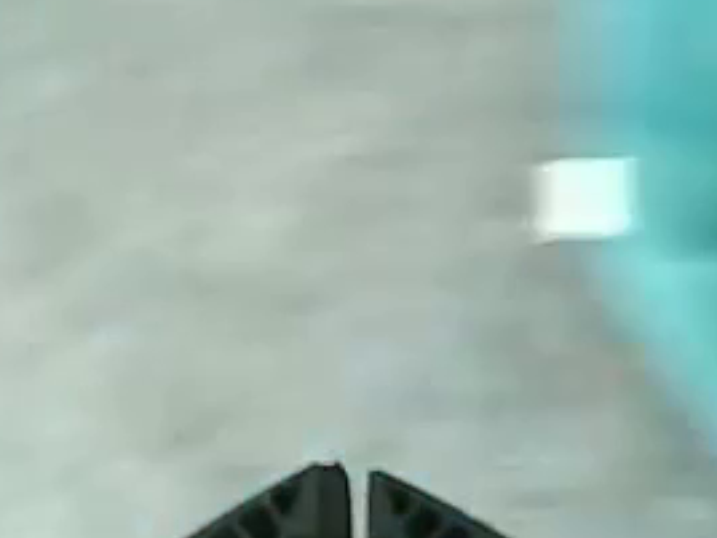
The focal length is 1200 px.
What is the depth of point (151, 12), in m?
0.267
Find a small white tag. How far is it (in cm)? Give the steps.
Pixel: (584, 199)
Endpoints: (531, 200), (632, 200)
Span in the image = 632 − 531 = 101 px
True span ≈ 1.9 cm
Depth = focal length × true span / span in the image = 1200 × 1.9 / 101 = 22.6 cm
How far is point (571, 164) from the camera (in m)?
0.212
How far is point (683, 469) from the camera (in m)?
0.197
